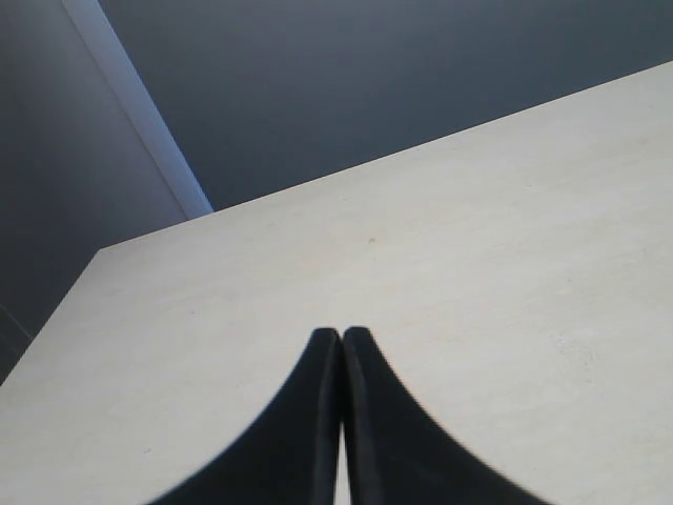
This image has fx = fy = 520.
* **farther object (pixel (29, 270) | pixel (338, 19)):** Pixel (29, 270)
* **pixel (299, 475) vs pixel (421, 392) farther:** Pixel (421, 392)
* **estimated depth of pixel (203, 222):** 710 mm
* **pixel (596, 193) to pixel (338, 19) straight line:** 566 mm
